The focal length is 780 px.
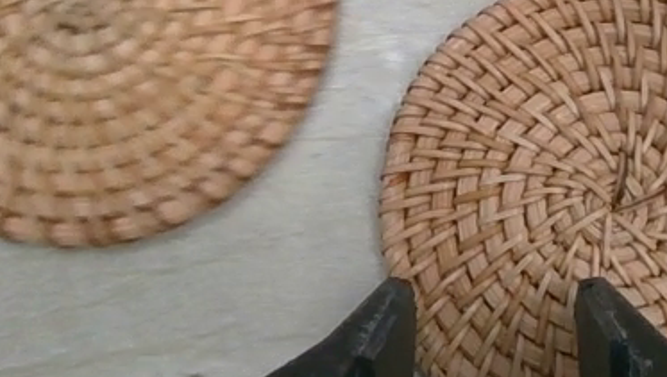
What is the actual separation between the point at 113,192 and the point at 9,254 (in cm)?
2.6

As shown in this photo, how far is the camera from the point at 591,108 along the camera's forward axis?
15.0 cm

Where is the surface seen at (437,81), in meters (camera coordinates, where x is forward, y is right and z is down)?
(0.160, 0.022, -0.022)

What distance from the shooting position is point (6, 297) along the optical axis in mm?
177

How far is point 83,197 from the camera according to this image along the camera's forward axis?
0.571 feet

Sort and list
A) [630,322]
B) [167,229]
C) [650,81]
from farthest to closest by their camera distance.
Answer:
1. [167,229]
2. [650,81]
3. [630,322]

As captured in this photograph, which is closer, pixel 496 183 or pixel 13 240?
pixel 496 183

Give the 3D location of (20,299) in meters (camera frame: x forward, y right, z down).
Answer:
(0.177, -0.063, 0.023)

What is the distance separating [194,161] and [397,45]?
0.160ft

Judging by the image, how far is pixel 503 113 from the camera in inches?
6.07

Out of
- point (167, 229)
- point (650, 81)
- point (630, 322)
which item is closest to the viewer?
point (630, 322)

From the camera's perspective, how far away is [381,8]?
0.17 meters

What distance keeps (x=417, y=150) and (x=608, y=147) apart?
0.127ft

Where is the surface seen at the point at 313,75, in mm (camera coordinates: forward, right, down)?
(169, -3, -24)

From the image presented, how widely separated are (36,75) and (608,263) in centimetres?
12.6

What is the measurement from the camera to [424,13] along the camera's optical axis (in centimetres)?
16.8

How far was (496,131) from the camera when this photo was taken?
0.15 meters

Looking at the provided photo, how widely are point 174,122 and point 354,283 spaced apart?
0.05 metres

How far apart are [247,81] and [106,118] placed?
0.03m

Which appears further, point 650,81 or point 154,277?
point 154,277

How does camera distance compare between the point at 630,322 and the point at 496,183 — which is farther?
the point at 496,183

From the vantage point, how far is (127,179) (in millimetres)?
173

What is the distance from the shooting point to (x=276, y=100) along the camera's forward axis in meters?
0.17
